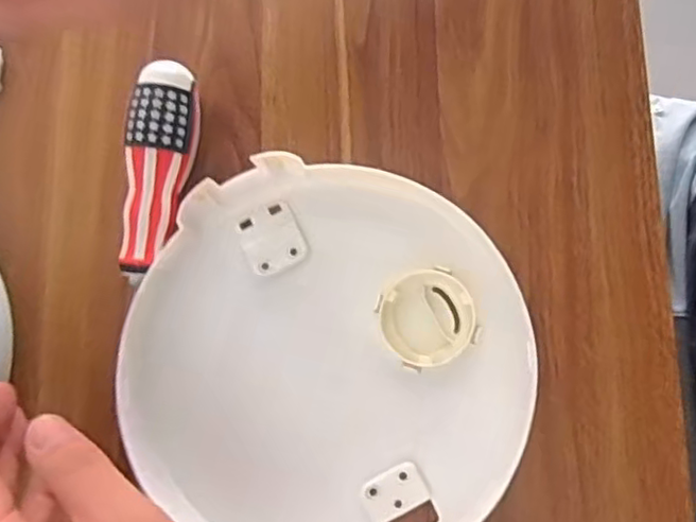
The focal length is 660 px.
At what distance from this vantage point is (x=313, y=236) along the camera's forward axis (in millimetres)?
375

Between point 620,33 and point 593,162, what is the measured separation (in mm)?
82

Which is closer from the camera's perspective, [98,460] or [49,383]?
[98,460]

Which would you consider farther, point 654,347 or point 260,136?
point 260,136

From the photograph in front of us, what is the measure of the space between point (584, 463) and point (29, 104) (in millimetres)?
379

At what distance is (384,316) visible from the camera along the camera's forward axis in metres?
0.353

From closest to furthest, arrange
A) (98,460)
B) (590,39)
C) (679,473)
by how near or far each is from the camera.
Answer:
(98,460)
(679,473)
(590,39)

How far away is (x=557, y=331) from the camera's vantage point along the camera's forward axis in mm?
348

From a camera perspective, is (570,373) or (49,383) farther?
(49,383)

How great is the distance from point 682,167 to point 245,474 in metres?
0.359

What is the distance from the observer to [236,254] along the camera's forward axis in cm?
37.6

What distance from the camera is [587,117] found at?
0.366 meters

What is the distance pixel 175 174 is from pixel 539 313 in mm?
208

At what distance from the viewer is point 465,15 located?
382 millimetres

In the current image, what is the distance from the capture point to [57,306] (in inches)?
15.82

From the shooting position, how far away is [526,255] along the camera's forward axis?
0.357 metres

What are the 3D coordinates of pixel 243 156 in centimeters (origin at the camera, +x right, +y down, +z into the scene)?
(-5.8, -6.1, 39.3)

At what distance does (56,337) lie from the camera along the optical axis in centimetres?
39.4

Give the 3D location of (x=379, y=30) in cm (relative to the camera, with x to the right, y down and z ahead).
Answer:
(2.0, -13.7, 39.1)

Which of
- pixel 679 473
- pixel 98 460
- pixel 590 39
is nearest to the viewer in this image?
pixel 98 460

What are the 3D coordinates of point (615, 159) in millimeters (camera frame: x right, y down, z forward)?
(153, -58, 359)

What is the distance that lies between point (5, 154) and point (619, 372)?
37.3cm

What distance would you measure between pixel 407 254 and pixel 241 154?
114 mm
